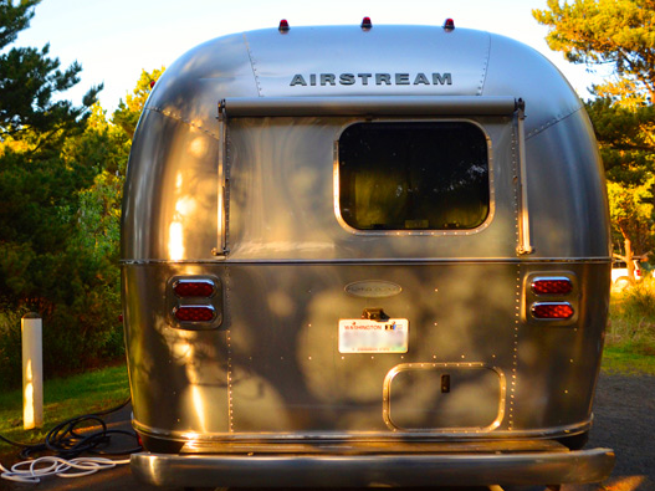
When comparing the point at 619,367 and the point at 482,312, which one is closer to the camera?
the point at 482,312

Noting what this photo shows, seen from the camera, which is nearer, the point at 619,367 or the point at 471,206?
the point at 471,206

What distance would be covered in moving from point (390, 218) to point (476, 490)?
2311mm

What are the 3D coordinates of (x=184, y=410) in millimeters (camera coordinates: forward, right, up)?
(3536, -722, -835)

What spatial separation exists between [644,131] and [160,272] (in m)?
12.0

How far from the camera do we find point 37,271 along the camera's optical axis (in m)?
9.95

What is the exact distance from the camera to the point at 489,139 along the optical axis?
3.73 metres

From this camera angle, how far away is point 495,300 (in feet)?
11.9

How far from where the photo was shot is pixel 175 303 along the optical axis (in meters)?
3.54

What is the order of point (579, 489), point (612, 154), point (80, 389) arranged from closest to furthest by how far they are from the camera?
point (579, 489) → point (80, 389) → point (612, 154)

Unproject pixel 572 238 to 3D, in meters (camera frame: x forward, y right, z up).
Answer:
(3.69, 1.23, 0.04)

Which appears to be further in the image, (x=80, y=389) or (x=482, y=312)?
(x=80, y=389)

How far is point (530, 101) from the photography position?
3.76m

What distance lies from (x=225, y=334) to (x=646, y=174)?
11871mm

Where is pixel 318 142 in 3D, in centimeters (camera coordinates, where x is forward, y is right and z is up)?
(367, -5, 53)

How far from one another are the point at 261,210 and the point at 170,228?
471 millimetres

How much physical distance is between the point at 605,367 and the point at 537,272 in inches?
312

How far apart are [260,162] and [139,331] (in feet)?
3.52

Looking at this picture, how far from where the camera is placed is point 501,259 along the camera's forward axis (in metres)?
3.62

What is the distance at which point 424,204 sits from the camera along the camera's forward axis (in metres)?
3.72

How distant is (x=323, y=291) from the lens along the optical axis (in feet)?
11.7

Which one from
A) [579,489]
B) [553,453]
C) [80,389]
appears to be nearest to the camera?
[553,453]

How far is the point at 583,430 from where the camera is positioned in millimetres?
3768
